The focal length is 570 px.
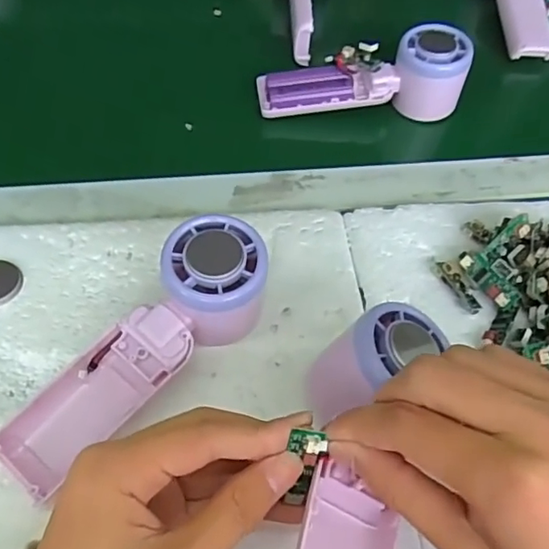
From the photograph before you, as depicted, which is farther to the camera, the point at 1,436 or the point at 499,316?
the point at 499,316

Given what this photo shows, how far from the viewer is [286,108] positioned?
44.3 cm

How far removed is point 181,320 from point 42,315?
0.307 feet

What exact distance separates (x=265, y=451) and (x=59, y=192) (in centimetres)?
25.2

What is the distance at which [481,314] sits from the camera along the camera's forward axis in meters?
0.35

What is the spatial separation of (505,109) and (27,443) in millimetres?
465

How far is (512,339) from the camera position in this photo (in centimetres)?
33.6

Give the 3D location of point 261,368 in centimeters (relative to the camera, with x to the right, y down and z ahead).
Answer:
(-0.8, 5.3, 32.2)

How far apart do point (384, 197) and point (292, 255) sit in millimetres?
96

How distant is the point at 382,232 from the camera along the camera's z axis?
378 mm

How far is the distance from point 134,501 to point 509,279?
0.825 ft

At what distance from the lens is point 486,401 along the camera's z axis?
198 millimetres

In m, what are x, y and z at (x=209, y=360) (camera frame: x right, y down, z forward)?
(-0.037, 0.048, 0.319)

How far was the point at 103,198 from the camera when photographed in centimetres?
39.4

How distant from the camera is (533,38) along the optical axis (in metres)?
0.50

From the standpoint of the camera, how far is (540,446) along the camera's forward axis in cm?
18.3

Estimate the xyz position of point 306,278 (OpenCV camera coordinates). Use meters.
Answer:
(0.020, 0.003, 0.352)

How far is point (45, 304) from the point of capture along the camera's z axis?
333mm

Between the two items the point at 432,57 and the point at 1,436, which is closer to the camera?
the point at 1,436

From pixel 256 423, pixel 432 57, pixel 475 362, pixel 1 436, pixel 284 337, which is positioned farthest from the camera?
pixel 432 57

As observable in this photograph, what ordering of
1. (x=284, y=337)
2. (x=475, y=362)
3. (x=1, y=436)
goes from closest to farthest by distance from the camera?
1. (x=475, y=362)
2. (x=1, y=436)
3. (x=284, y=337)

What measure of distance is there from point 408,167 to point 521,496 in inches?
11.46
